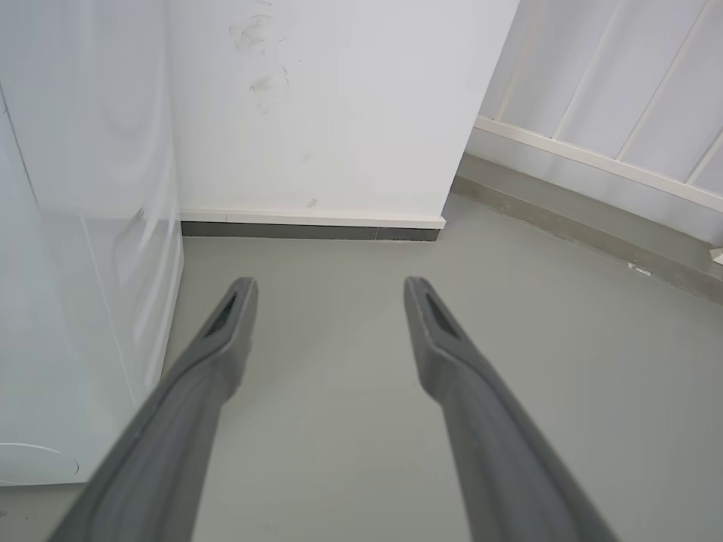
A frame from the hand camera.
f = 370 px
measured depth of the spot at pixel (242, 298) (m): 0.098
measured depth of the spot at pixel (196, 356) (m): 0.080
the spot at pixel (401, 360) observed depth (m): 0.724
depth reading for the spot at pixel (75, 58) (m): 0.254
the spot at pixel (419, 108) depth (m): 0.858
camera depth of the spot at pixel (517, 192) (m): 1.363
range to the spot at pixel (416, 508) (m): 0.521
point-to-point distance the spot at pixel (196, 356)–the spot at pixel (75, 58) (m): 0.308
